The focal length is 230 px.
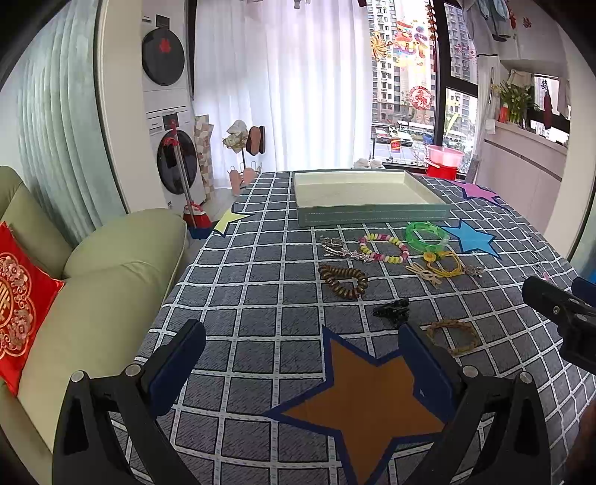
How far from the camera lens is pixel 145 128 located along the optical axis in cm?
75.0

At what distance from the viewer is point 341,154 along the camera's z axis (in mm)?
1854

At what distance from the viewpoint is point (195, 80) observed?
1.521 metres

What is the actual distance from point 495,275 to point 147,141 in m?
1.251

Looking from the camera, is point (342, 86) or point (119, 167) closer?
point (119, 167)

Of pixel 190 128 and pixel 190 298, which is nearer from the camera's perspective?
pixel 190 298

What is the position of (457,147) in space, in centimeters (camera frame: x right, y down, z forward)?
(160.5, -109.8, 174.9)

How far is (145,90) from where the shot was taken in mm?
892

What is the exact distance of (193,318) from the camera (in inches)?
8.89

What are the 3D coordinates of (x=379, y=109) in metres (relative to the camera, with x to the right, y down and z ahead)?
(0.713, -1.319, 1.686)

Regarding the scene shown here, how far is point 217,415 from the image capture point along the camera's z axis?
143 mm

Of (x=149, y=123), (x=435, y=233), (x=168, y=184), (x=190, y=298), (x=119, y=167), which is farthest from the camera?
(x=168, y=184)

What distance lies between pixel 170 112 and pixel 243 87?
728mm

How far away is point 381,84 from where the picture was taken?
1.533 m

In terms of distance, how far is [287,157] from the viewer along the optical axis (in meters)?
1.906

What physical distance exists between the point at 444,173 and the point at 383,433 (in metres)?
2.123

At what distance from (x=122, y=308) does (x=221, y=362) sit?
319 millimetres

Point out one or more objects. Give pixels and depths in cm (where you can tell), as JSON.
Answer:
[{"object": "green sofa", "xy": [101, 284]}, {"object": "brown bead bracelet", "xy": [343, 280]}, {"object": "black hair clip", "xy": [392, 310], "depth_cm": 21.2}, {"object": "shallow green tray", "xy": [373, 216], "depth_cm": 36.4}]
